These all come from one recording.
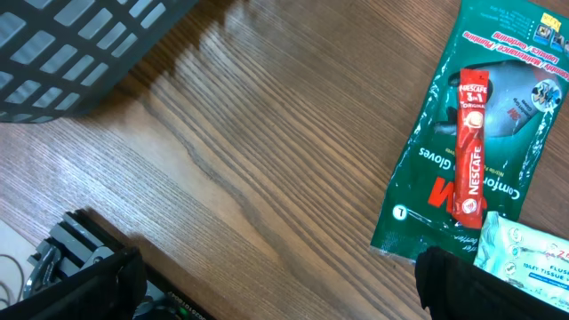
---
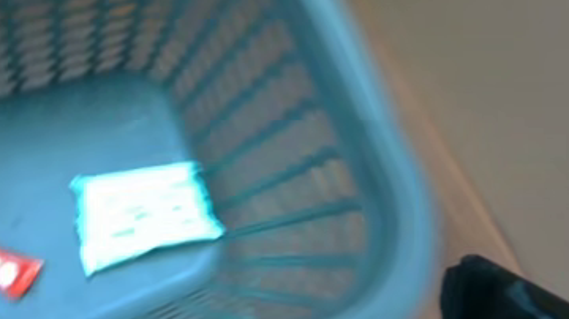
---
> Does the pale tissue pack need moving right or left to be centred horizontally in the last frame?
Right
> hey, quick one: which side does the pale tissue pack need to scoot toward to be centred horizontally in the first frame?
Left
